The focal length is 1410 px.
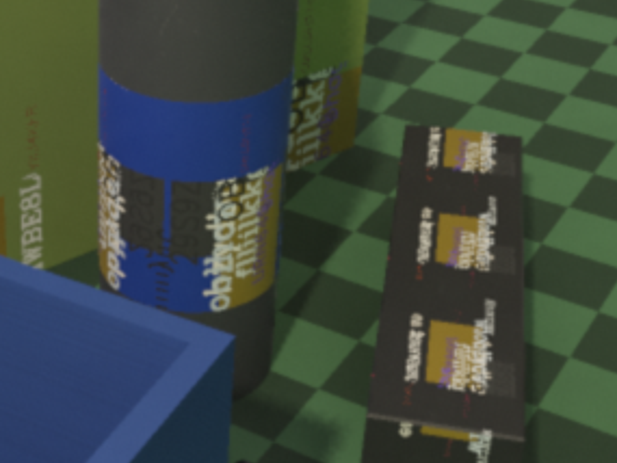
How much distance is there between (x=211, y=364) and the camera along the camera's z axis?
11.84 inches

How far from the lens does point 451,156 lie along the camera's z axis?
1.774 feet

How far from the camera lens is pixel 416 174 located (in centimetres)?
52.8

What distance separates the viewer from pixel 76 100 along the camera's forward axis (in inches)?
19.82
